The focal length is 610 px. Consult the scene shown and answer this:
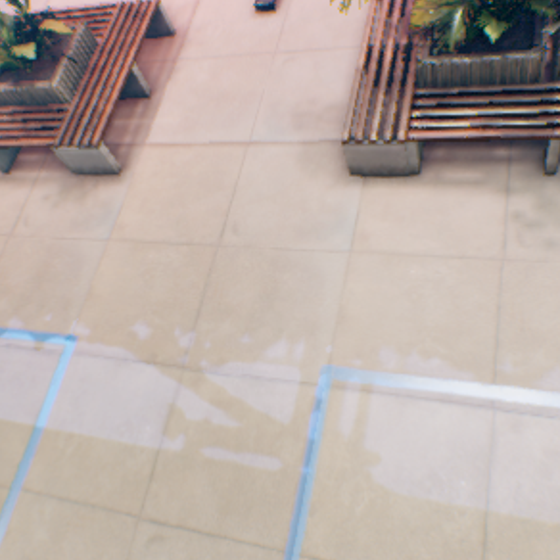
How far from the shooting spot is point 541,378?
17.7 ft

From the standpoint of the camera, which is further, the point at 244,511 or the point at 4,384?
the point at 4,384

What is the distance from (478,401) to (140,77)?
19.6 ft

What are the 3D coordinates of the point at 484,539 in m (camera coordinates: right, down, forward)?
(1.60, 2.06, 4.91)

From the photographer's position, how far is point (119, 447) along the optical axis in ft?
20.0

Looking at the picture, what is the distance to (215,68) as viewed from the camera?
8481 millimetres

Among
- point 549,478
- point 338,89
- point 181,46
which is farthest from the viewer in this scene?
point 181,46

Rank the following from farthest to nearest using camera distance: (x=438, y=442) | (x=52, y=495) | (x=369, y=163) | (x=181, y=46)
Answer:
1. (x=181, y=46)
2. (x=369, y=163)
3. (x=52, y=495)
4. (x=438, y=442)

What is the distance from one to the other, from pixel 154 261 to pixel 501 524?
445 cm

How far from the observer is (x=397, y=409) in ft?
18.3

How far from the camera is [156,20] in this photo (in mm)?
8808

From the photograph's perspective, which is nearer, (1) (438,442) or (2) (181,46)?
(1) (438,442)

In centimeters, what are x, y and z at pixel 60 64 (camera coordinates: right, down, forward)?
(-289, -282, 794)

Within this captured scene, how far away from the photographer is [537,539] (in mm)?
4822

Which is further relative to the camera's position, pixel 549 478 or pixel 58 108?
pixel 58 108

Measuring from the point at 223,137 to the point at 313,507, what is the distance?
464 cm

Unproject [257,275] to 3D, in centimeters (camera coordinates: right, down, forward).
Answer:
(-25, -5, 666)

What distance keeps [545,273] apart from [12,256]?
623 centimetres

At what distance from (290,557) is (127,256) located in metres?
3.86

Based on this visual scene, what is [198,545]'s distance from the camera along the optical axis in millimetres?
5434

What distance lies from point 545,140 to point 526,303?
1.76 meters

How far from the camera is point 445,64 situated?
20.4ft

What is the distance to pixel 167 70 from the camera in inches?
344
